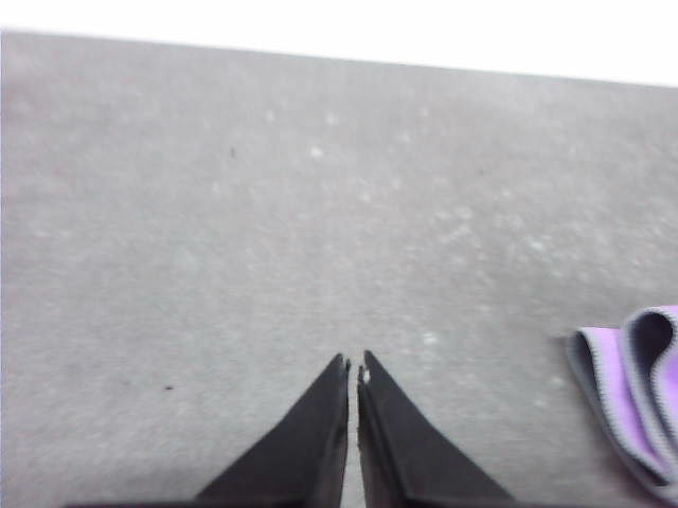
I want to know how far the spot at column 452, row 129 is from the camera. I'd estimate 53.7 cm.
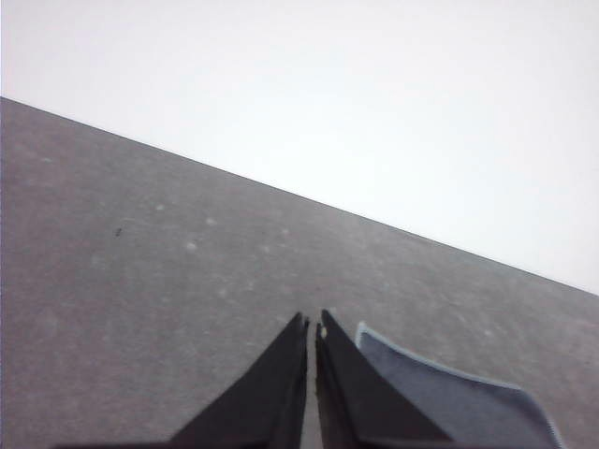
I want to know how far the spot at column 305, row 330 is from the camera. I'd estimate 11.0 cm.
